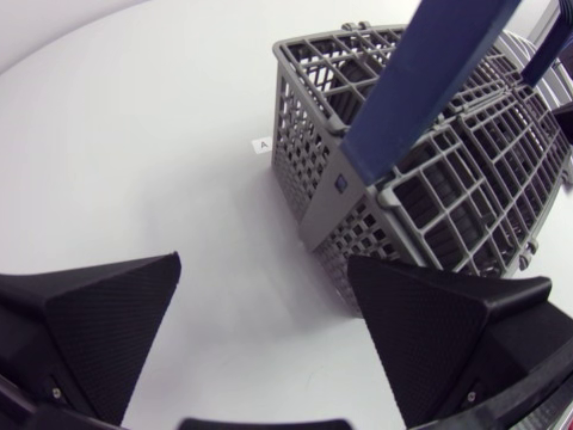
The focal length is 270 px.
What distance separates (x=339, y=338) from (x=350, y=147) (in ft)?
0.489

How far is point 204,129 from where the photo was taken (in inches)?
9.08

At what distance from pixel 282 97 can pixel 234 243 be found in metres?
0.112

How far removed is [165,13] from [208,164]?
299 mm

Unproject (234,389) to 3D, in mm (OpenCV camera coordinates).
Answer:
(-34, 127, 163)

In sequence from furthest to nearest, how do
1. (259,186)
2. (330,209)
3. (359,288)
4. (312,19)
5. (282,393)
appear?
(312,19)
(259,186)
(282,393)
(330,209)
(359,288)

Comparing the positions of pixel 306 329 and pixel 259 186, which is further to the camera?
pixel 259 186

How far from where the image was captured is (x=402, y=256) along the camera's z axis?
0.301 ft

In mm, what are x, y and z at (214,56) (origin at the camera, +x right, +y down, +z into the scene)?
(-81, -183, 266)

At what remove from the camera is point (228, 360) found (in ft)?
0.559

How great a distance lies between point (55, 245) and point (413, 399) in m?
0.273

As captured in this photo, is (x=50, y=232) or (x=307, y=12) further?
(x=307, y=12)

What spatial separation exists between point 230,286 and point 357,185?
0.129 meters

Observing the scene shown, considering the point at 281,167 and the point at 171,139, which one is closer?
the point at 281,167

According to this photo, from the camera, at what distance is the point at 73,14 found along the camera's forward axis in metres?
0.262

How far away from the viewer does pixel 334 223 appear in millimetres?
135

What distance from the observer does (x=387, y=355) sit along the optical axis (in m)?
0.084

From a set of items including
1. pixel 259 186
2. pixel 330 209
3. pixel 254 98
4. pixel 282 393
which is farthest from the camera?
pixel 254 98

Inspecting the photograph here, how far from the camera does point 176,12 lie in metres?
0.300

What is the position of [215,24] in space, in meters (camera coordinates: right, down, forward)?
(-0.092, -0.257, 0.291)

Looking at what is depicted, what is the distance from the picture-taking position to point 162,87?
24.4cm

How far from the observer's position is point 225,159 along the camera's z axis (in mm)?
222

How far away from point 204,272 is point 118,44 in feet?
1.106
